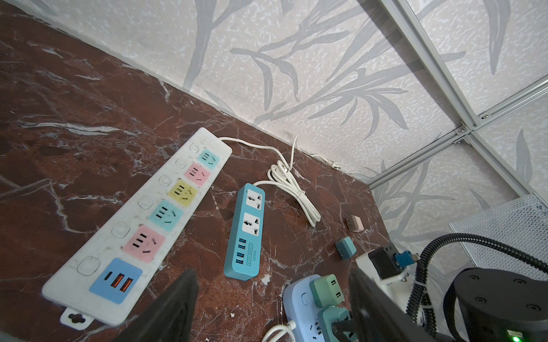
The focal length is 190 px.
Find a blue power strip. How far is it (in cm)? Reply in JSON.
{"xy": [242, 259], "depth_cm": 30.7}
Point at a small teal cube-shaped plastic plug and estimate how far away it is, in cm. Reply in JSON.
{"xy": [326, 291], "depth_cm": 32.7}
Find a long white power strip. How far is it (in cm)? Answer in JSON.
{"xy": [101, 280], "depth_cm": 20.4}
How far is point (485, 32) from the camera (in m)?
0.45
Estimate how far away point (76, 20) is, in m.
0.38
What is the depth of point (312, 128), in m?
0.63
